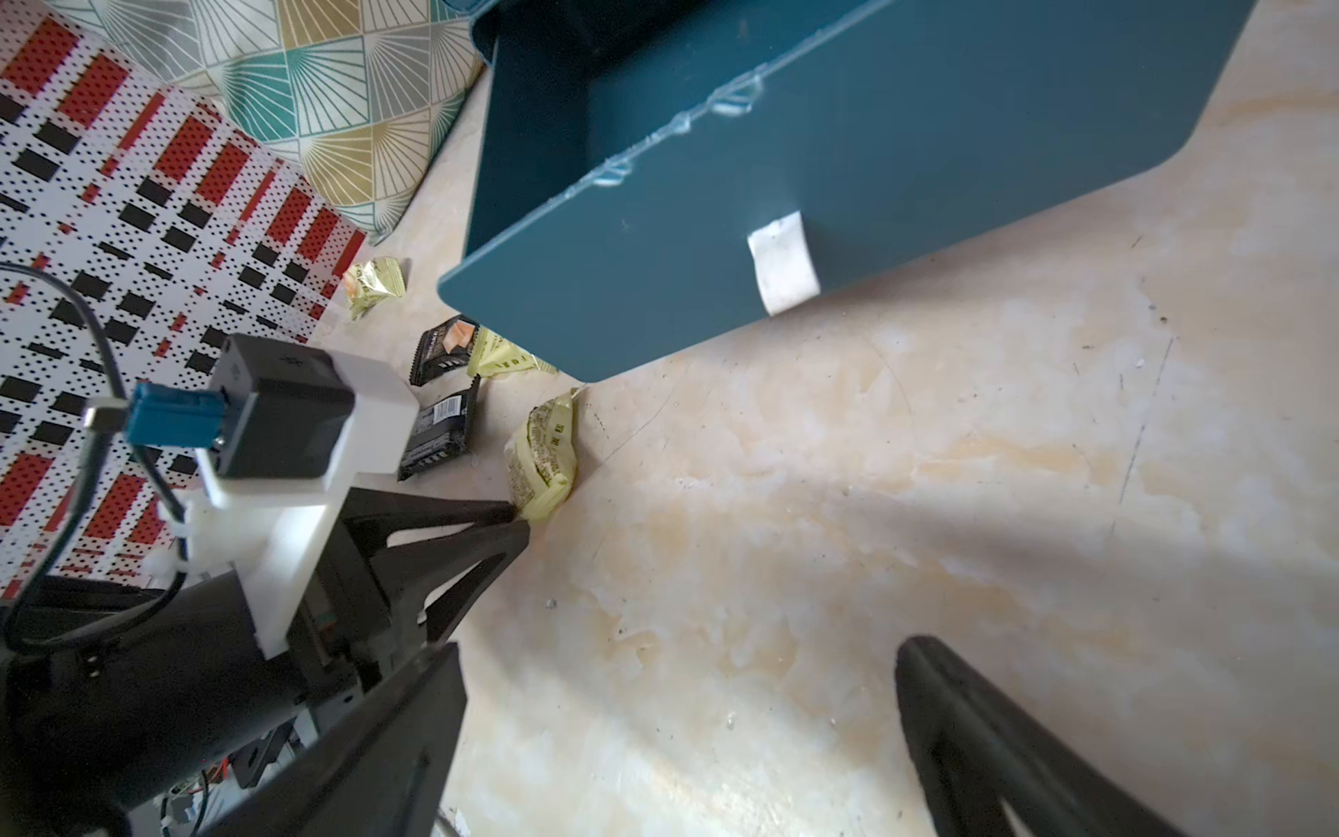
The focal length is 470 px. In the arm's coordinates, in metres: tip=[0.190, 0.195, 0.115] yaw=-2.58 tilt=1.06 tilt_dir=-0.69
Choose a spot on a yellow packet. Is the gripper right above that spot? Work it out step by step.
Yellow packet: pixel (541, 455)
Where the gripper would land: (815, 687)
Gap right in the image ≈ -0.134 m
Gap up in the image ≈ 0.108 m
Image right, in the arm's axes = (cos(yaw), sin(yaw)) = (cos(-2.58), sin(-2.58)) = (-0.846, -0.533)
Image up, in the arm's axes = (-sin(yaw), cos(yaw)) = (0.533, -0.846)
Move = gap right × image right + gap up × image up = -0.134 × (-0.846, -0.533) + 0.108 × (0.533, -0.846) = (0.171, -0.020) m
Target = tip + move = (0.190, 0.195) + (0.171, -0.020) = (0.361, 0.175) m
Length of the move = √(0.171² + (-0.020)²) = 0.172 m
Lined up (within 0.02 m)? 0.172 ≥ 0.02, so no
